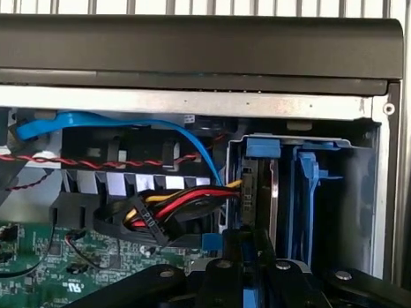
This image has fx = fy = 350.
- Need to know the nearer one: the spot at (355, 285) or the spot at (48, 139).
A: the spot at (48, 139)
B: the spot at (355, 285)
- B: the spot at (355, 285)
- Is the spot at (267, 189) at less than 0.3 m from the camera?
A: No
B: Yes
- B: Yes
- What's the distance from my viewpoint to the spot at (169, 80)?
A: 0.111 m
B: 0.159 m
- B: 0.159 m
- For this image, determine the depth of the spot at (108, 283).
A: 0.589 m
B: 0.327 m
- B: 0.327 m
